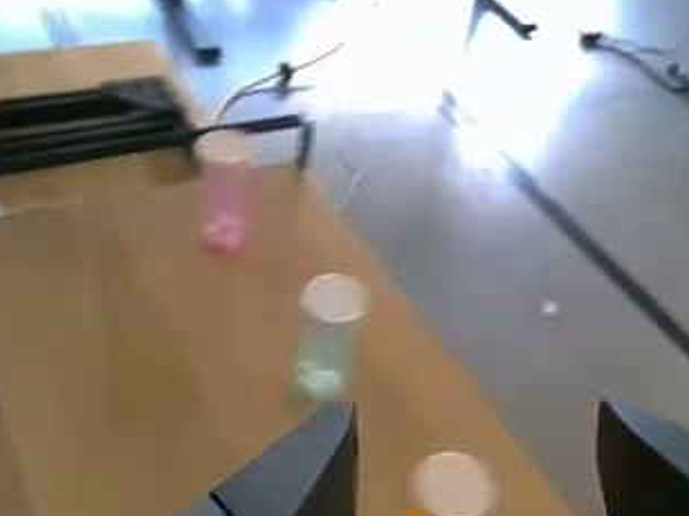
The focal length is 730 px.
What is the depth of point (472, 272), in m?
1.927
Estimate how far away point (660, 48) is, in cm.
318.5
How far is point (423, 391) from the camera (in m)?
0.349
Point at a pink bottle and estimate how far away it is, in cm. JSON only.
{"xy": [223, 146], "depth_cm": 35.1}
